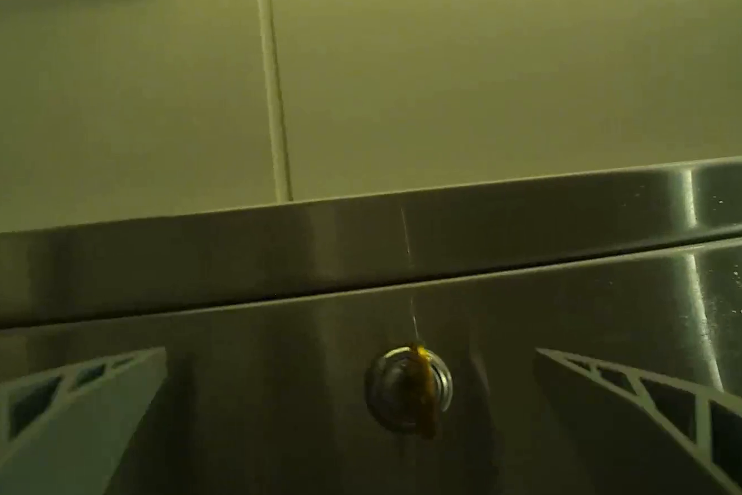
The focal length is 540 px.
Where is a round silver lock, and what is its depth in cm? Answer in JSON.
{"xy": [394, 389], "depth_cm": 13.9}
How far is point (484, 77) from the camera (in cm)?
17.1
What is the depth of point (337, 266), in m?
0.147
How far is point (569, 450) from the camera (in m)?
0.139
